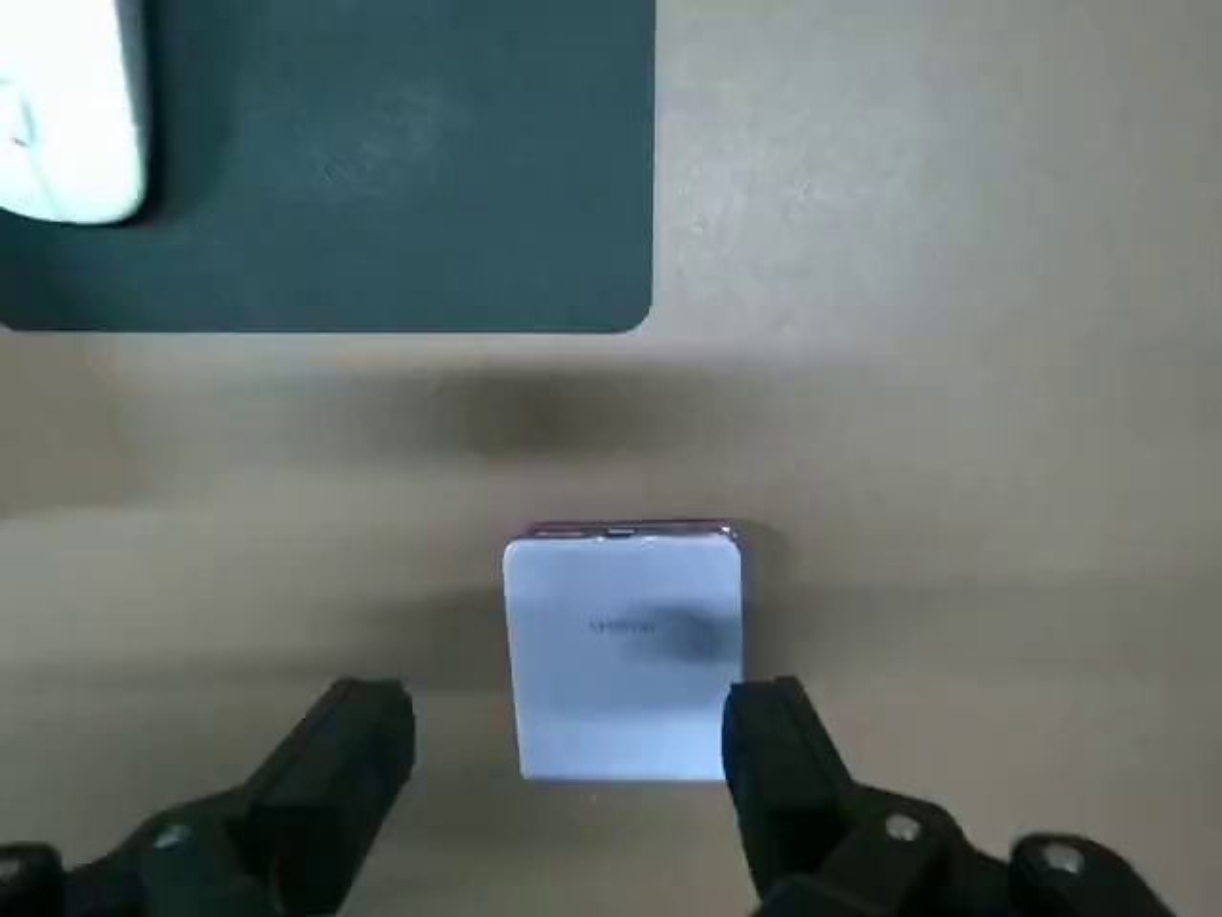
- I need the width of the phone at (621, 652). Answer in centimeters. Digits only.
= 7.4
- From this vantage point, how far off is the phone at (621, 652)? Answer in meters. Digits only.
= 0.232
